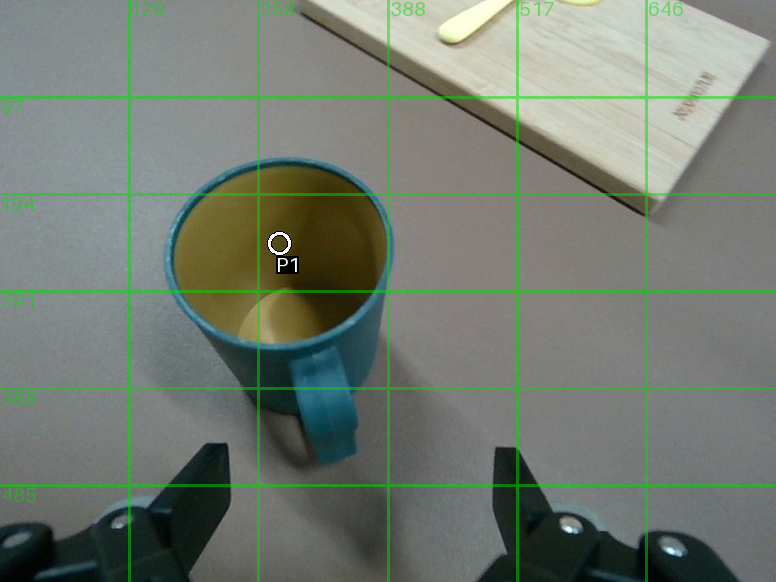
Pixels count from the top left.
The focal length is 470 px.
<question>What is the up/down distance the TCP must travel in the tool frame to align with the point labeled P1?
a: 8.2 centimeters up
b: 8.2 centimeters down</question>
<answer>a</answer>
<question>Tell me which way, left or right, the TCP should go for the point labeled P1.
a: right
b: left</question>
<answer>b</answer>
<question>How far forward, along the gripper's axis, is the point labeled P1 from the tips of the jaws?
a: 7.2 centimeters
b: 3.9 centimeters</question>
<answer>a</answer>
